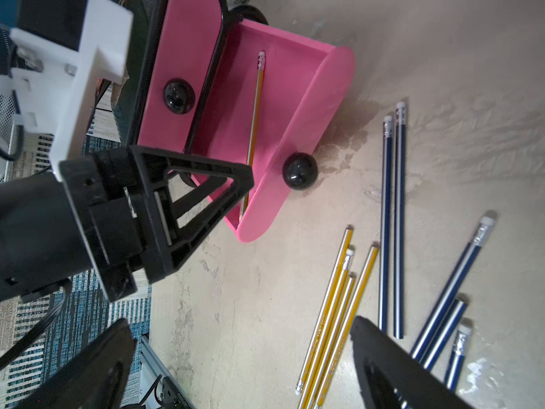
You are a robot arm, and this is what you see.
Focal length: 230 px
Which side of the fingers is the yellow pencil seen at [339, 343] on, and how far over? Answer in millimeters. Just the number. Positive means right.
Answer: 100
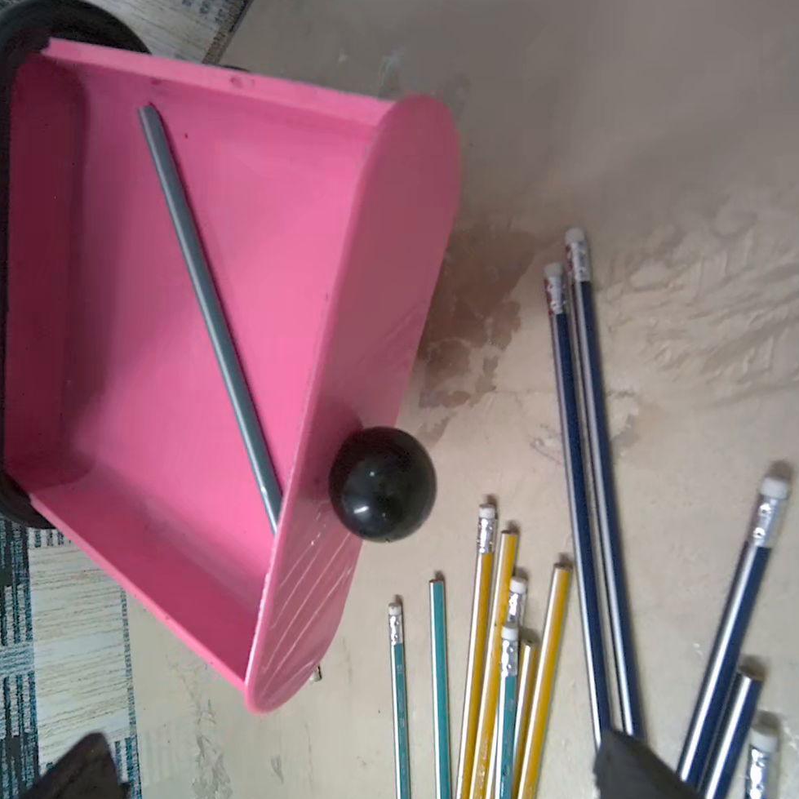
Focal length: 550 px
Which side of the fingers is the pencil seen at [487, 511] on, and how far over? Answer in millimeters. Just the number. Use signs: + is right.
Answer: 58
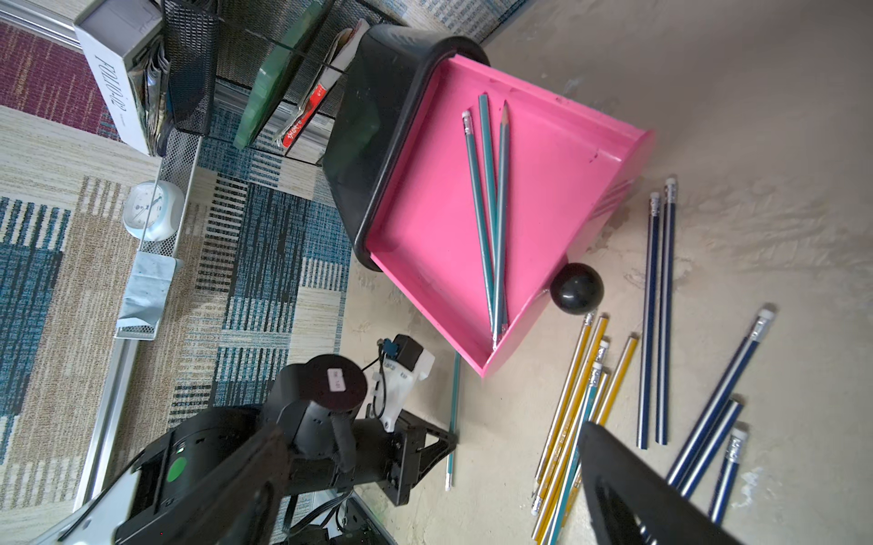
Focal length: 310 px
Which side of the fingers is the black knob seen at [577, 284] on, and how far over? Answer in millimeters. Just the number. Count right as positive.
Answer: 88
